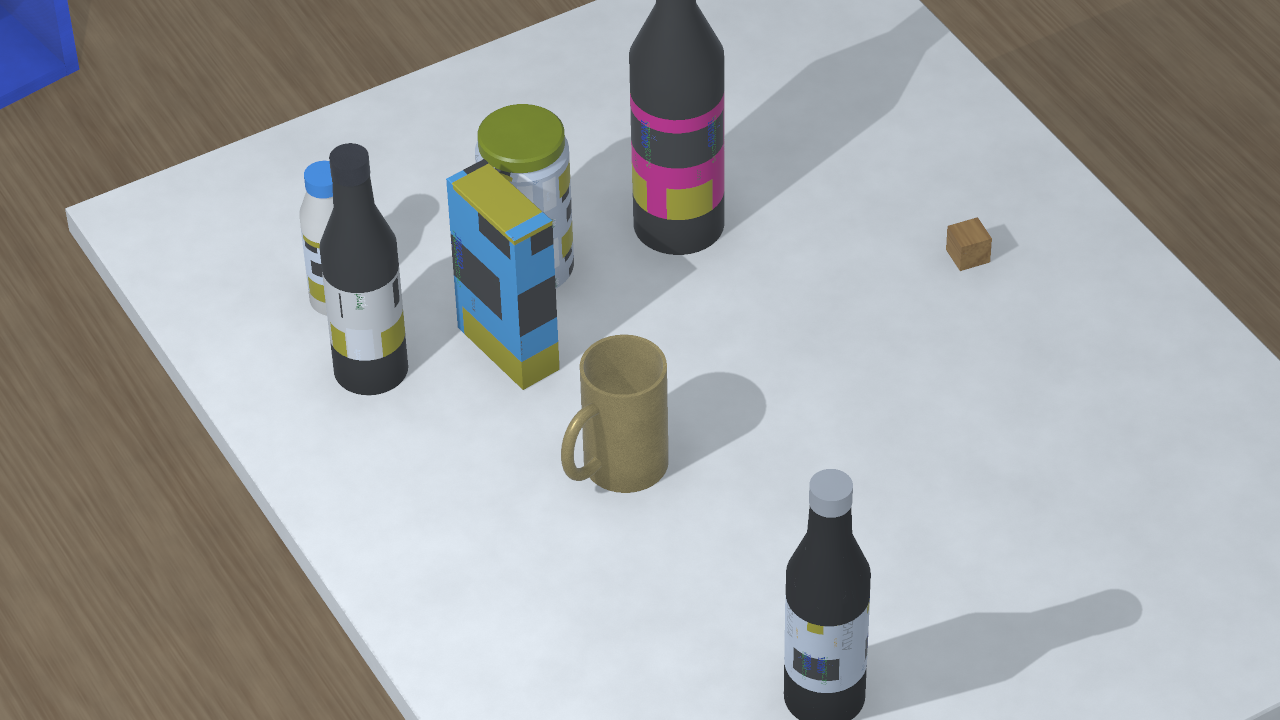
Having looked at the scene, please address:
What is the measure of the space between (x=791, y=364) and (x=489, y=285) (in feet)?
0.83

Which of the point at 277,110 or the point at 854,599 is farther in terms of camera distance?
the point at 277,110

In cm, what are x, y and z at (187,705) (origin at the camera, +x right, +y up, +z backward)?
(-45.0, -34.4, -351.9)

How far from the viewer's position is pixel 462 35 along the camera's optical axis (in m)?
4.22

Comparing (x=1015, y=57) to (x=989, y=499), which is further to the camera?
(x=1015, y=57)

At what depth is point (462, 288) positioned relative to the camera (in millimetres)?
2824

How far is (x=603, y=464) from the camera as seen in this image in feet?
8.94

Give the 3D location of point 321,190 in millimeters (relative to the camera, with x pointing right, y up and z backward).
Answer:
(-251, 134, -2790)

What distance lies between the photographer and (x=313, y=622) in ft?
11.78

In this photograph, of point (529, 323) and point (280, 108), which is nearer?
point (529, 323)

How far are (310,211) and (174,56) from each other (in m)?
1.44

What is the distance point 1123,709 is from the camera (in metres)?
2.59

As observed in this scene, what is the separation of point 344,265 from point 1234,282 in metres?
1.48

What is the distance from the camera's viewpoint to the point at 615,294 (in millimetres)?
2894

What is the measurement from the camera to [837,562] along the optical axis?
2.47 metres

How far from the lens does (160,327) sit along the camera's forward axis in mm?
2877

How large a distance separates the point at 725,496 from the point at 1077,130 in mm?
1461
